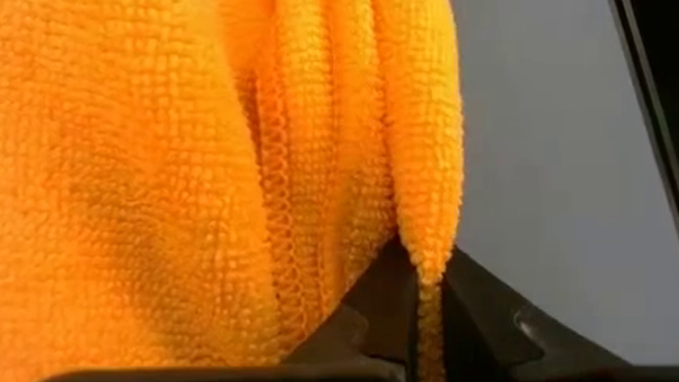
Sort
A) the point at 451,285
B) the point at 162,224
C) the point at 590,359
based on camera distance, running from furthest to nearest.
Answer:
the point at 162,224, the point at 451,285, the point at 590,359

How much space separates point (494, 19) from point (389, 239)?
3.02 inches

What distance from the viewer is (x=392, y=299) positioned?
77 millimetres

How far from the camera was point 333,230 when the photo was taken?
0.352 ft

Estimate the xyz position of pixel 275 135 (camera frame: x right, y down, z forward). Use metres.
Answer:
(-0.014, -0.012, 0.112)

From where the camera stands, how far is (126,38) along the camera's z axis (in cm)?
10.6

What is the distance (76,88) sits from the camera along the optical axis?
111mm

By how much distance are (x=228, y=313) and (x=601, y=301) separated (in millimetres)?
112

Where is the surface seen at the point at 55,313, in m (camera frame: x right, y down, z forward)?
(-0.059, 0.025, 0.111)

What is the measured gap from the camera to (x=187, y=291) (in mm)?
114

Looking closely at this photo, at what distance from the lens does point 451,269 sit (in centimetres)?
8.8

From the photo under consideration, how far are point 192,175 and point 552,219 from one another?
0.098 m

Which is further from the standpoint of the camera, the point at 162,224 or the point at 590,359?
the point at 162,224

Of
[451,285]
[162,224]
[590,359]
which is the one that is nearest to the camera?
[590,359]

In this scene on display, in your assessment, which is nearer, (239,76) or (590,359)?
(590,359)

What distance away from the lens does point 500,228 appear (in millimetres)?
133

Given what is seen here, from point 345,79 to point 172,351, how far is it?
0.233ft

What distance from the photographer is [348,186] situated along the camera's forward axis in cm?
10.3

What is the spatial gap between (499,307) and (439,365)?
2.3 centimetres

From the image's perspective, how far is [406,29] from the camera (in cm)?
10.0

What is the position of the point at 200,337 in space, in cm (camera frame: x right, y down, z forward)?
(-3.0, 3.2, 11.5)

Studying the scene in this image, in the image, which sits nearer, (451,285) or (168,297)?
(451,285)
